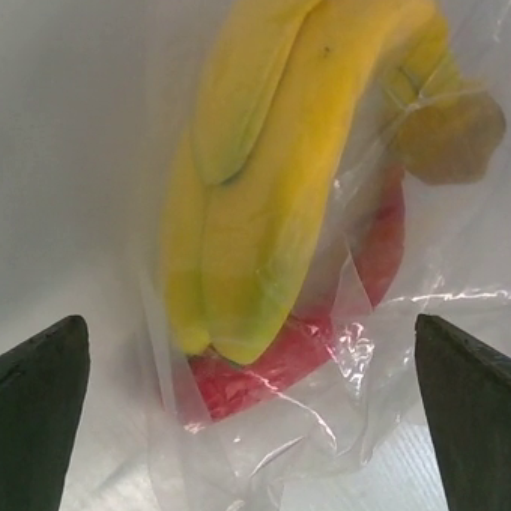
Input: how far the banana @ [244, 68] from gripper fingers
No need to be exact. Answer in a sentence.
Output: From the fingertips, the distance to the banana @ [244, 68] comes to 7 cm.
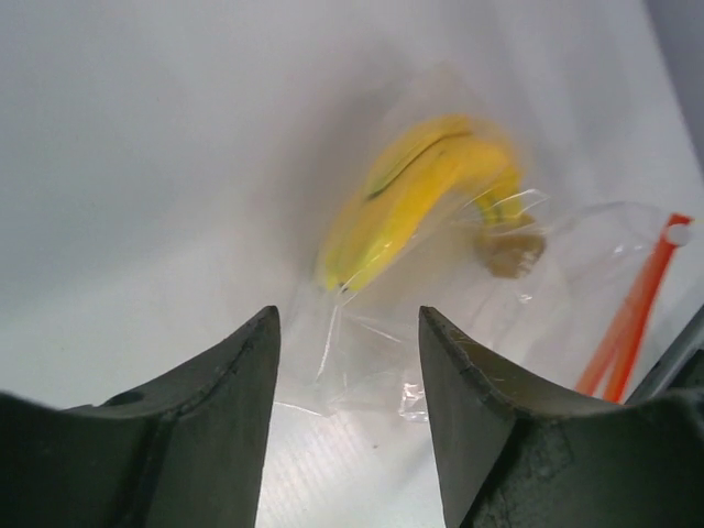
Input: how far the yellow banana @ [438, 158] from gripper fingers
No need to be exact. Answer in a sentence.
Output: From the fingertips, the distance to the yellow banana @ [438, 158] comes to 13 cm.
